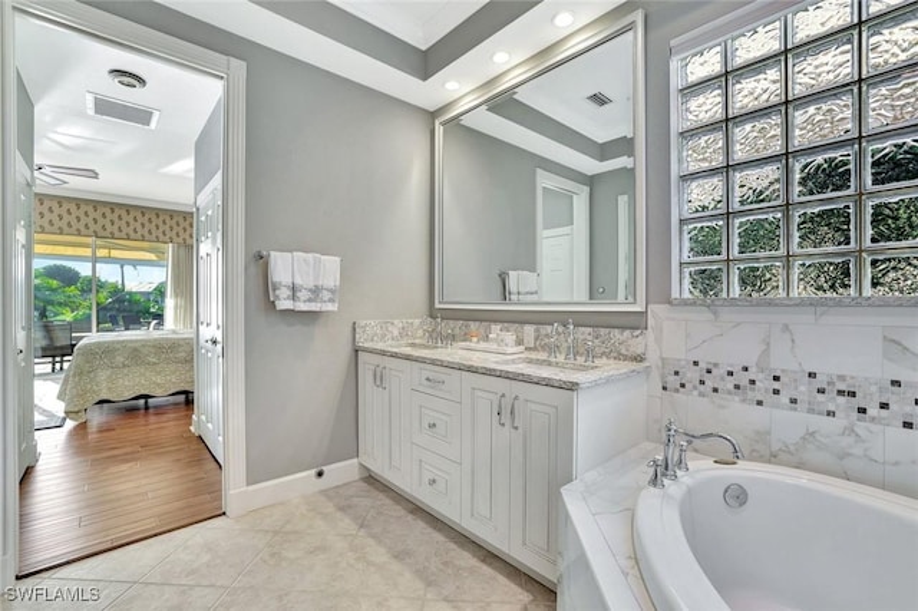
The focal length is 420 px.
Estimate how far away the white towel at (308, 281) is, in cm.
243.9
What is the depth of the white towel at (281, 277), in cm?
235.7
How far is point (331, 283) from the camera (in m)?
2.549
